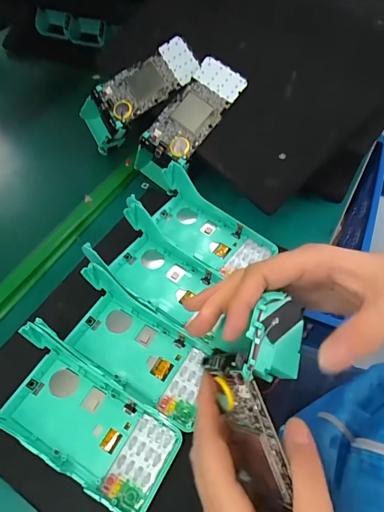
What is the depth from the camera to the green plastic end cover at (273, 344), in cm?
22.7
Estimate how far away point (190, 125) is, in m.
0.422
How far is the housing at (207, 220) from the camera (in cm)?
40.9
